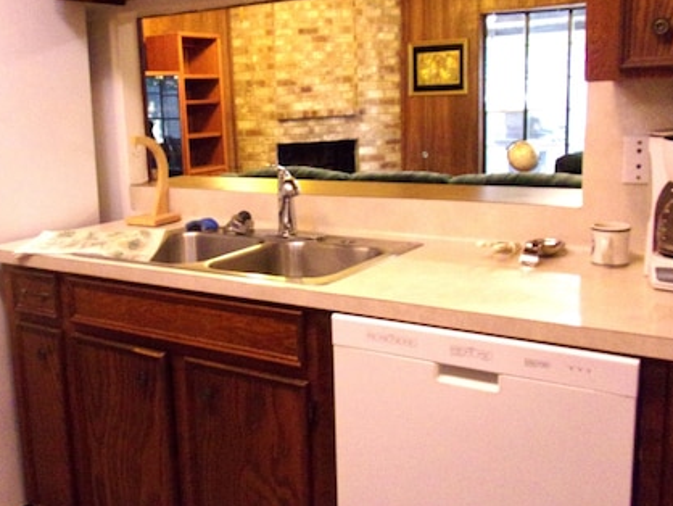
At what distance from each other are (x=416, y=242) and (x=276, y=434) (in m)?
0.69

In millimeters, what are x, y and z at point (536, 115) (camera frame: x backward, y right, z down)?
(-5841, 1518, -1051)

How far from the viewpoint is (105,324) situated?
79.3 inches

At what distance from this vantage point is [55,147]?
2.49 m

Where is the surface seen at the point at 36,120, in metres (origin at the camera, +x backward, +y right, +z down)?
(-2.41, -1.00, -0.44)

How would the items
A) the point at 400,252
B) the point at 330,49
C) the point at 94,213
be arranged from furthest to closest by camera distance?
the point at 330,49 → the point at 94,213 → the point at 400,252

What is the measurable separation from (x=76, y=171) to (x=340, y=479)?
1.52 m

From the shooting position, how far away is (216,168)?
5.06 meters

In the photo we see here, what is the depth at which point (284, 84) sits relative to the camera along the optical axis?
18.6 feet

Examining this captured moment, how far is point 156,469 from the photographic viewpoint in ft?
6.53

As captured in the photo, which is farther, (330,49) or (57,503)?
(330,49)

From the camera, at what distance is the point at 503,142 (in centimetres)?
606

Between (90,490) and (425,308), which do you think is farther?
(90,490)

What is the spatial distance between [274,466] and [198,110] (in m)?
3.68

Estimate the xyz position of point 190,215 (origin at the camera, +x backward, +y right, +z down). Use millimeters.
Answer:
(-2658, -525, -136)

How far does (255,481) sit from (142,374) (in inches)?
16.4

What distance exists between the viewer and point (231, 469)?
6.09 ft

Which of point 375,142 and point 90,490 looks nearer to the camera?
point 90,490

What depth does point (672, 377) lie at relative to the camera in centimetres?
132

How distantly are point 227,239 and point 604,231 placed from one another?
1.09 m

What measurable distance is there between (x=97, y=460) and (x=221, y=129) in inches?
137

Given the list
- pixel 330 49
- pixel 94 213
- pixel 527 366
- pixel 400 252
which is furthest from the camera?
pixel 330 49

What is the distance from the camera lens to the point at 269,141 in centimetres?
563
